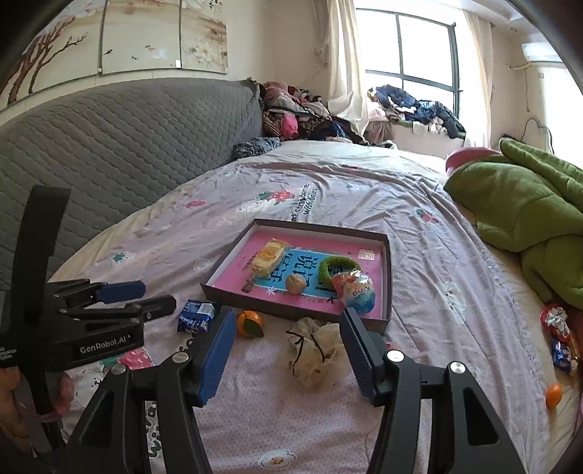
[INFO] dist the spot at x=459, y=273 to the pouch at x=317, y=350: 0.343 meters
[INFO] sensor-to-spot at x=237, y=155 distance: 1.259 meters
